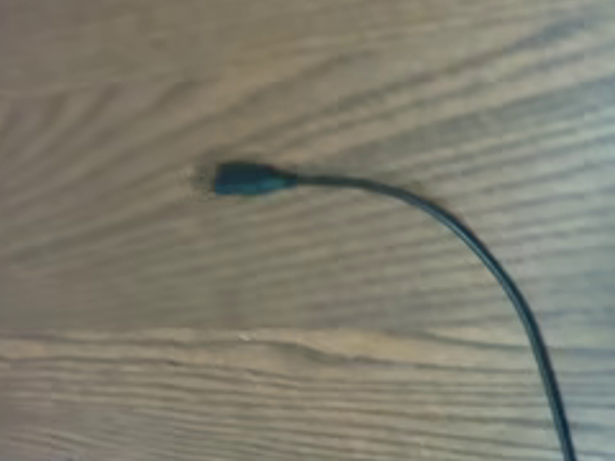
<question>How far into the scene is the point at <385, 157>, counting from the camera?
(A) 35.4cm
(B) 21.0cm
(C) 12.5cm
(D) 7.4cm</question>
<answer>A</answer>
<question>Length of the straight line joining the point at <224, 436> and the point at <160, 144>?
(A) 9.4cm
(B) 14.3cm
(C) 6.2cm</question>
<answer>B</answer>
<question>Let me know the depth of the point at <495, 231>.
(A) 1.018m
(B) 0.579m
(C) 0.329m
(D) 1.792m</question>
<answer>C</answer>
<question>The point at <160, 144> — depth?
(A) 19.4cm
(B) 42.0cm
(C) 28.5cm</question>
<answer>B</answer>
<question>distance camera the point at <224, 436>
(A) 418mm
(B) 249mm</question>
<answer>A</answer>
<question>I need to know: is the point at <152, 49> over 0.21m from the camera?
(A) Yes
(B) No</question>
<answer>A</answer>
